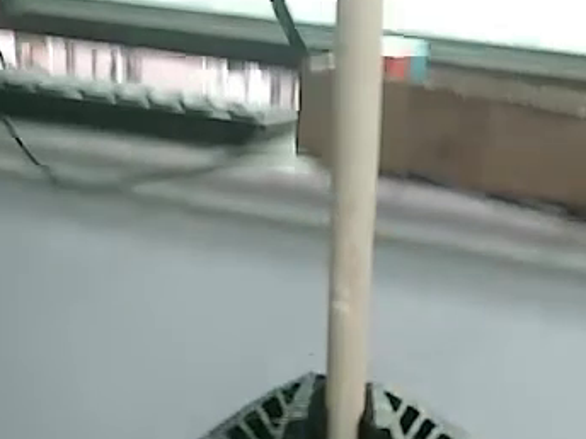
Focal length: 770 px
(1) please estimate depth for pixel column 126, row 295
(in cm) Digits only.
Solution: 51.8
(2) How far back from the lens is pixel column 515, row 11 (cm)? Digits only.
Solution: 74.8
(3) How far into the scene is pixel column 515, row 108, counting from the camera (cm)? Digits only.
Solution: 36.8
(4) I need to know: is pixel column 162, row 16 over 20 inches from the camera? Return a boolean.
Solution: True
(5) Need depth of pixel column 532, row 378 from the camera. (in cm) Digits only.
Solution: 42.8
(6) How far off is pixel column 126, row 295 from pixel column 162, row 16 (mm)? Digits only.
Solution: 464
